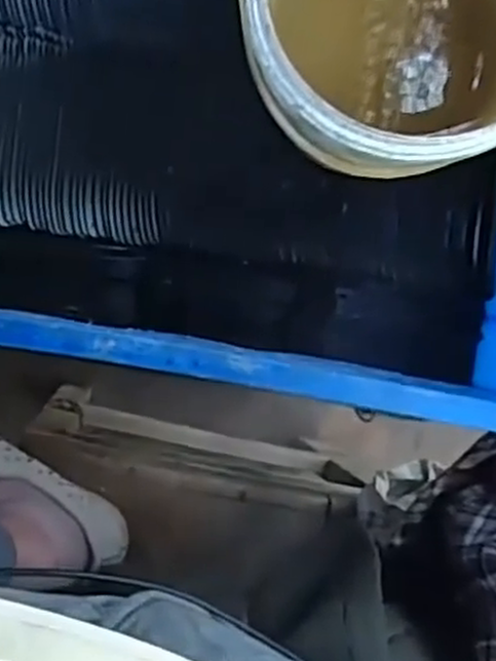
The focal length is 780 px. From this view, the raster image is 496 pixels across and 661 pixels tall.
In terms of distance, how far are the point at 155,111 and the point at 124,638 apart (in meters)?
0.32

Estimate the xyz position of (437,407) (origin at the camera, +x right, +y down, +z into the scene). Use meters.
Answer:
(0.091, 0.038, 0.386)

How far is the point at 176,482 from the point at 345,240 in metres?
0.29

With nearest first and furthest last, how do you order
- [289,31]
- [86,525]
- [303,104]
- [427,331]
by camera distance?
[303,104]
[289,31]
[427,331]
[86,525]

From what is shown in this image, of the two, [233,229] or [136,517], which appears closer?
[233,229]

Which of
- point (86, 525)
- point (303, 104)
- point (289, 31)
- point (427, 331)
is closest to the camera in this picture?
point (303, 104)

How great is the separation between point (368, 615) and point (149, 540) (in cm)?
26.5

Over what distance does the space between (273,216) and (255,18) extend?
15.3 centimetres

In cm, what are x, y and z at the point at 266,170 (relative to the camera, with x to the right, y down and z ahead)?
(1.1, -10.2, 50.2)

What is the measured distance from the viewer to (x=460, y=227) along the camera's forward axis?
19.78 inches

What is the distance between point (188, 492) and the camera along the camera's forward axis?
681 millimetres

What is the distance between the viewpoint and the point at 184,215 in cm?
50.3

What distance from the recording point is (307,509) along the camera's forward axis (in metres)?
0.71

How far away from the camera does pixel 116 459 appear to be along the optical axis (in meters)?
0.74

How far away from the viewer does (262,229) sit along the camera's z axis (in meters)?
0.51

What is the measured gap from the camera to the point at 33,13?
499mm

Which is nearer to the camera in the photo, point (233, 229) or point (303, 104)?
point (303, 104)

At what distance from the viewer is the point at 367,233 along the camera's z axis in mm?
507

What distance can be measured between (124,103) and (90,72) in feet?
0.10

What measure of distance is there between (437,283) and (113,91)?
0.24 m

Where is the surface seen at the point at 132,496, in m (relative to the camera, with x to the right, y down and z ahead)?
(-0.104, 0.150, 0.695)

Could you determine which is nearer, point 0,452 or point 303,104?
point 303,104

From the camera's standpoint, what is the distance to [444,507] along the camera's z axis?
533mm
